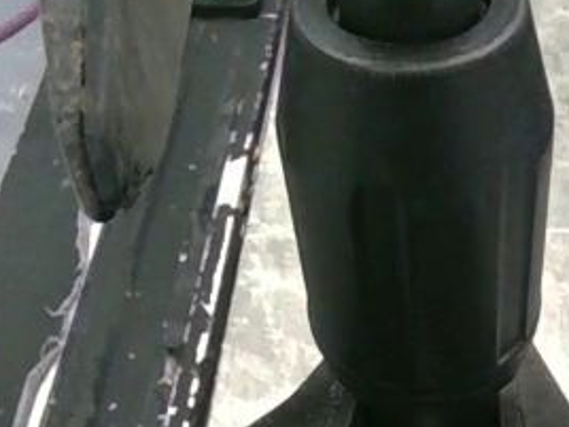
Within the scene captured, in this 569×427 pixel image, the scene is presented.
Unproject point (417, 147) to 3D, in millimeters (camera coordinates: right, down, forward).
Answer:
(10, -5, 70)

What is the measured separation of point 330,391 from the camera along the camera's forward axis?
0.111 m

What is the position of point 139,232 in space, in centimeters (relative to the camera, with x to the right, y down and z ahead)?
(-6.7, 0.9, 46.4)

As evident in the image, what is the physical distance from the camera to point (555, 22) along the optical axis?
20.23 inches

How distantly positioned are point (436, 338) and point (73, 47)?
40 millimetres

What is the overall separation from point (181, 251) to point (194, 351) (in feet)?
0.178

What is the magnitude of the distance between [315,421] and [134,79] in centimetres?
4.1

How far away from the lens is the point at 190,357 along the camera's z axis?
420mm

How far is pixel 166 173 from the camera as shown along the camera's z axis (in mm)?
484

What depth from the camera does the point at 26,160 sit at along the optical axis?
498 mm

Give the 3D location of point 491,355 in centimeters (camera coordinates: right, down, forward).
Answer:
(2.0, 1.4, 8.8)

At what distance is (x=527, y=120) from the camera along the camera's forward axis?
0.238 ft

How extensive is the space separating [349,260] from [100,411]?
1.146ft

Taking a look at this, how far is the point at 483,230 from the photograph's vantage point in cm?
7.6

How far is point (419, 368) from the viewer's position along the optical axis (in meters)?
0.086

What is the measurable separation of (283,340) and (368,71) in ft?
1.168

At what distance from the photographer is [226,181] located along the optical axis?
0.477m
